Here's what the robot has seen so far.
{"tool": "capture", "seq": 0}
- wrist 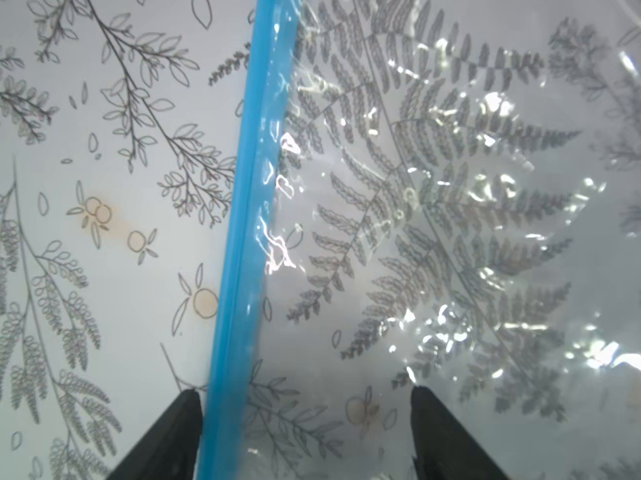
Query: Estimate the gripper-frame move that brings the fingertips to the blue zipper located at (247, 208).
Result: 0.018 meters to the left / 0.044 meters up / 0.032 meters forward
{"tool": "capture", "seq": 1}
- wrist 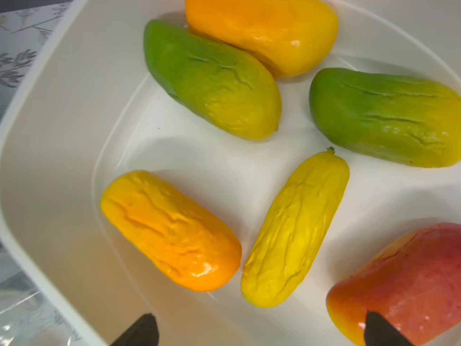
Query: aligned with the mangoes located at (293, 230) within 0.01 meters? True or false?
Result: false
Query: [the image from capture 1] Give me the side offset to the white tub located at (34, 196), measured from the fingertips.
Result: 0.159 meters to the left
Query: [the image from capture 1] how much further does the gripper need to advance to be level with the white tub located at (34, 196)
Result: 0.086 meters
